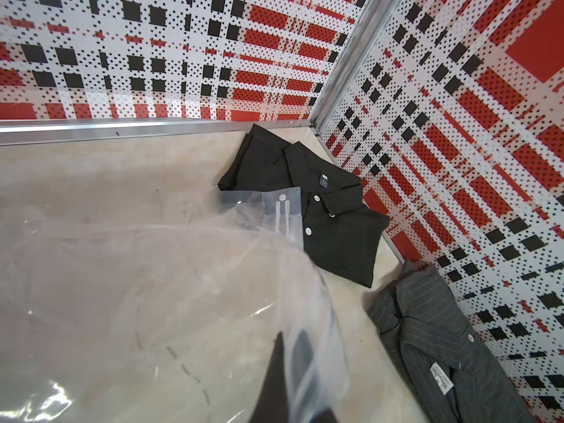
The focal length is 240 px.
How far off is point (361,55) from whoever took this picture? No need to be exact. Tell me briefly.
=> 49 centimetres, roughly.
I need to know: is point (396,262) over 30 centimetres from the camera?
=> yes
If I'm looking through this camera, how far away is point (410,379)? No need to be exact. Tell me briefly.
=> It's roughly 32 centimetres from the lens.
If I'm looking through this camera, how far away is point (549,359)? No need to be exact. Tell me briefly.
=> It's roughly 37 centimetres from the lens.
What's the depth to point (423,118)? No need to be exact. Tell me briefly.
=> The depth is 43 centimetres.
